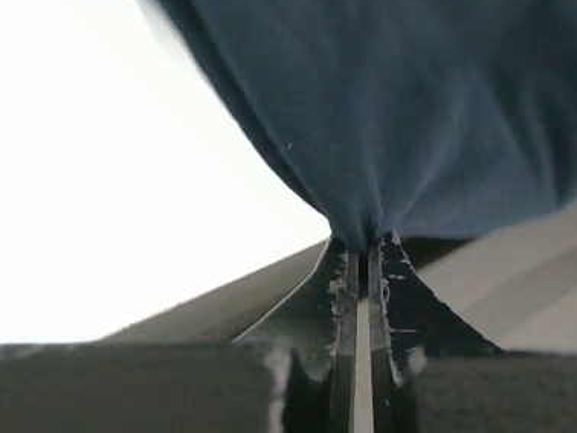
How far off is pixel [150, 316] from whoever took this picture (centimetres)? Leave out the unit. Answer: 22.2
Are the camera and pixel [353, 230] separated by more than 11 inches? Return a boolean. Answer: false
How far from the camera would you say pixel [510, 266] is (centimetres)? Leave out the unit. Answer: 29.8
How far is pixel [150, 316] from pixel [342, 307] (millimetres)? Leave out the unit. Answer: 141
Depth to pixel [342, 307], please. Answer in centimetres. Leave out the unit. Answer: 9.4
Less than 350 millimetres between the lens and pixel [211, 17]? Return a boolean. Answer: true
